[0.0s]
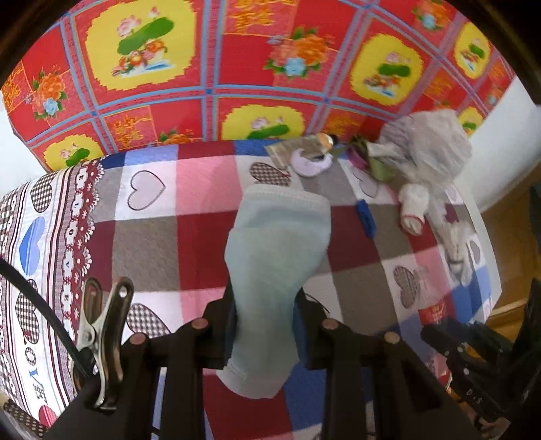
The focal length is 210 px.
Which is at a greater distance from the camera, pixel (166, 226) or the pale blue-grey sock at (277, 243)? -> pixel (166, 226)
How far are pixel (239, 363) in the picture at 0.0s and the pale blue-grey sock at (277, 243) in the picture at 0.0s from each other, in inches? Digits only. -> 2.7
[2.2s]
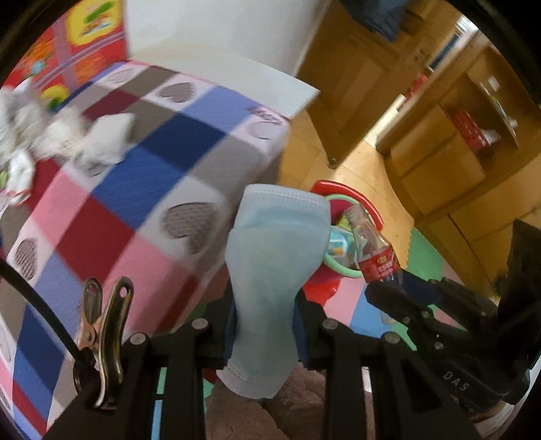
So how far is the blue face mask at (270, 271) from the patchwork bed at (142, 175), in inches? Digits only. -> 6.4
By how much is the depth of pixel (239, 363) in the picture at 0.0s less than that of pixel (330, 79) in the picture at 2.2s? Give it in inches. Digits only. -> 38.6
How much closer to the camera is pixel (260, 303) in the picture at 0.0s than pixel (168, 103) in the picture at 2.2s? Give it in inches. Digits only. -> 4.8
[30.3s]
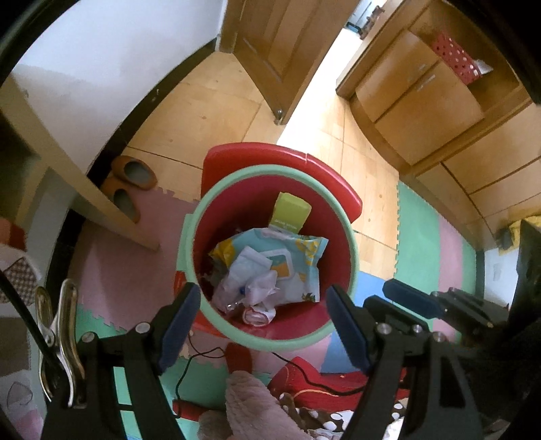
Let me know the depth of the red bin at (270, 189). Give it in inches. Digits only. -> 12.3
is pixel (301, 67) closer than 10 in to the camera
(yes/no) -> No.
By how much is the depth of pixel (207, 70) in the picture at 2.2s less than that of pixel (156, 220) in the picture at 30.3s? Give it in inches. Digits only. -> 16.6
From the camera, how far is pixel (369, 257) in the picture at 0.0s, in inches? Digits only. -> 8.5
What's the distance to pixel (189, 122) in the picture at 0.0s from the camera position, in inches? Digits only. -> 8.8
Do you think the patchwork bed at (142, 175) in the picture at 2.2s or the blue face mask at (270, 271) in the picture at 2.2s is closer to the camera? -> blue face mask
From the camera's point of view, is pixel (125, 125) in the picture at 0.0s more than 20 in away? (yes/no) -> No.
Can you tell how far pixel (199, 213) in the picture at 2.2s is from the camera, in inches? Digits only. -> 7.1
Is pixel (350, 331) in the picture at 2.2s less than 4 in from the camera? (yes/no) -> Yes.
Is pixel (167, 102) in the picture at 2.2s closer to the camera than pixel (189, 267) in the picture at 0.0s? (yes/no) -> No.
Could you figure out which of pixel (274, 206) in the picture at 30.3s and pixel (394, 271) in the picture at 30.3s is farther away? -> pixel (394, 271) in the picture at 30.3s
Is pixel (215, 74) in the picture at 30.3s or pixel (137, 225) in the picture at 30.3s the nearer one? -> pixel (137, 225) in the picture at 30.3s
